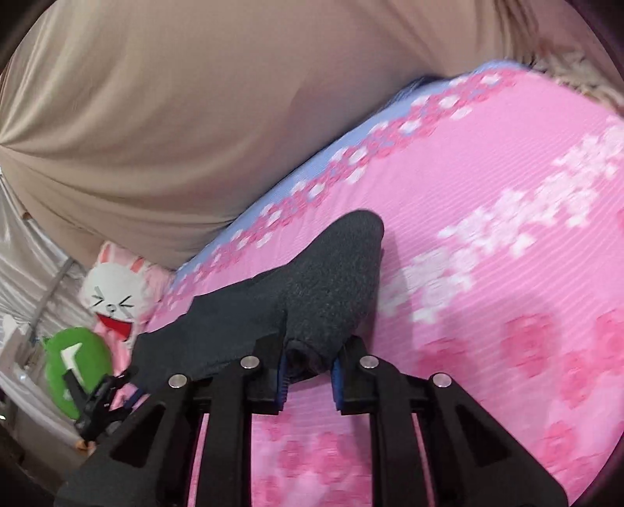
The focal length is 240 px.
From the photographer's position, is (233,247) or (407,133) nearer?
(407,133)

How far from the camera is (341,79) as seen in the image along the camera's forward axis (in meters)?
0.391

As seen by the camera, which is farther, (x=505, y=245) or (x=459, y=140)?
(x=459, y=140)

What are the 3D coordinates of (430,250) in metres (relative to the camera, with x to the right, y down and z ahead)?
(0.099, -0.003, 0.178)

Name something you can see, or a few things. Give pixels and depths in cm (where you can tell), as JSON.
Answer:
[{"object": "bedsheet", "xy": [507, 163], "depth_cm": 16.4}, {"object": "green cushion", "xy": [78, 366]}, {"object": "pillow", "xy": [115, 292], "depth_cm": 65.7}, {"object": "pants", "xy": [331, 280]}]

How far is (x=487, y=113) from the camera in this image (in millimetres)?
221

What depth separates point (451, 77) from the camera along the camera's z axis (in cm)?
33.6

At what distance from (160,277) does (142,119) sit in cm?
60.3

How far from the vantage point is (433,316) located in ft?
0.470

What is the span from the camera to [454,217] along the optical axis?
17.9 cm

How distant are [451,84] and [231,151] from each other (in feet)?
1.610

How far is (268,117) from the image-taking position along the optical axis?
423mm

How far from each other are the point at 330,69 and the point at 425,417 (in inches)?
20.46

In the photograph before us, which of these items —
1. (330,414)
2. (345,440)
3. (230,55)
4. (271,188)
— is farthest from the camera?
(271,188)

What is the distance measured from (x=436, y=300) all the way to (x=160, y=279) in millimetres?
912

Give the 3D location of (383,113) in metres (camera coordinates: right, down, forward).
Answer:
(0.156, -0.296, 0.425)

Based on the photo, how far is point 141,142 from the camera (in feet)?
1.328

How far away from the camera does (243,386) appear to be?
0.068 metres
